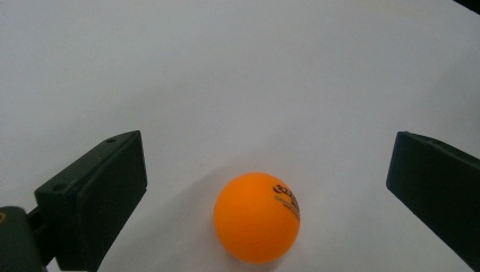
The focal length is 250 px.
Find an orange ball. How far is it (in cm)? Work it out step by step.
Position in the image: (257, 219)
Endpoints: (213, 218), (299, 218)
Span in the image = 299 − 213 = 86 px
True span ≈ 3.8 cm
Distance = focal length × true span / span in the image = 250 × 3.8 / 86 = 11.0 cm
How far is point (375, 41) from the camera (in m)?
0.25
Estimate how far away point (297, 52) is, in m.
0.22
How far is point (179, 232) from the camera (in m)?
0.13
